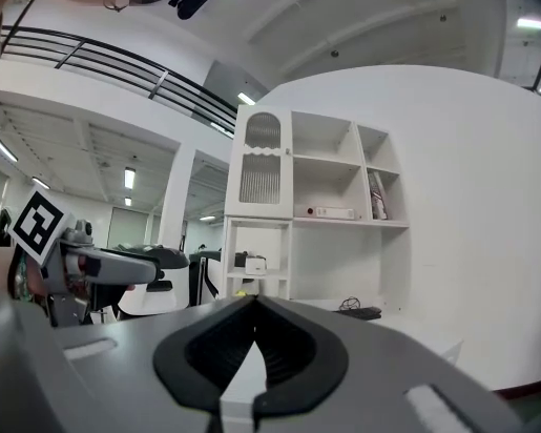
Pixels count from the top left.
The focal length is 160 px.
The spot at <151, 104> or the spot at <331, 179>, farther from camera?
The spot at <151, 104>.
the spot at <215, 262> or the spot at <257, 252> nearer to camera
The spot at <215, 262>.
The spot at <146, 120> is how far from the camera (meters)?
1.4 m.
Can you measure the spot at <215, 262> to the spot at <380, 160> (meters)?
1.5 m.
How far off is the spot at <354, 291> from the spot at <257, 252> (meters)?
1.1 m.
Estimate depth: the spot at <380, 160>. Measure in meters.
1.0 m.
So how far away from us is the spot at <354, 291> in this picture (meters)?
1.0 m.
